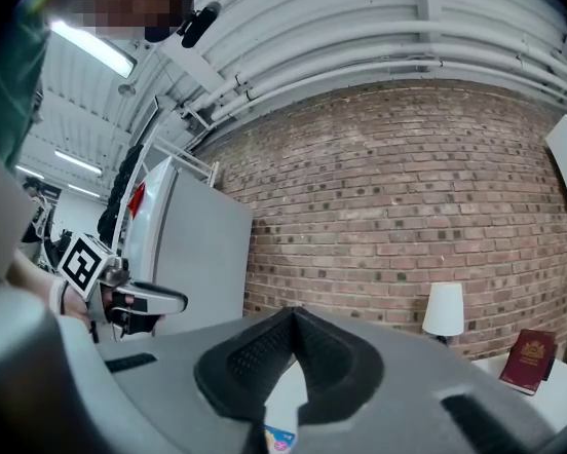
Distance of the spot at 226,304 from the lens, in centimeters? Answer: Close to 71.9 cm.
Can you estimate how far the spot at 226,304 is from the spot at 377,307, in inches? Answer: It's about 28.3 in.
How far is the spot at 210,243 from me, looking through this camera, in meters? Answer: Its depth is about 0.665 m.
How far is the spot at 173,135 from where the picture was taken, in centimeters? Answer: 155.9 cm or so.
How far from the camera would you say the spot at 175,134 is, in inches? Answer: 61.0 in from the camera.
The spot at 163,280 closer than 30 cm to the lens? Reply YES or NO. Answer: NO.
